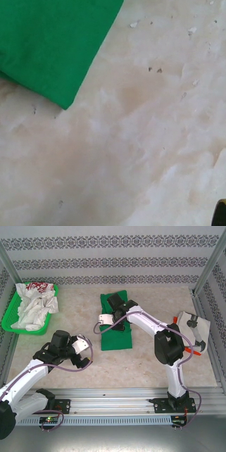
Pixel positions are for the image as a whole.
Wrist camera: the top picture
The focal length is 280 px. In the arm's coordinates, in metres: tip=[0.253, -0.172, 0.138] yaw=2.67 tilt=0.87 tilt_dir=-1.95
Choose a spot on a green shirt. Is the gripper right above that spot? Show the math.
Green shirt: pixel (29, 10)
Where the gripper would land: (93, 222)
Offset right in the picture ≈ -0.049 m
Offset up in the picture ≈ 0.168 m
Picture right, in the arm's axes = (cos(yaw), sin(yaw)) = (cos(2.67), sin(2.67)) = (-0.891, 0.454)
Picture up, in the arm's axes = (-sin(yaw), cos(yaw)) = (-0.454, -0.891)
Move = offset right × picture right + offset up × picture up = -0.049 × (-0.891, 0.454) + 0.168 × (-0.454, -0.891) = (-0.033, -0.172) m
Goal = tip + move = (0.253, -0.172) + (-0.033, -0.172) = (0.220, -0.344) m
Length of the move = √((-0.033)² + (-0.172)²) = 0.175 m
Lined up (within 0.02 m)? 0.175 ≥ 0.02, so no
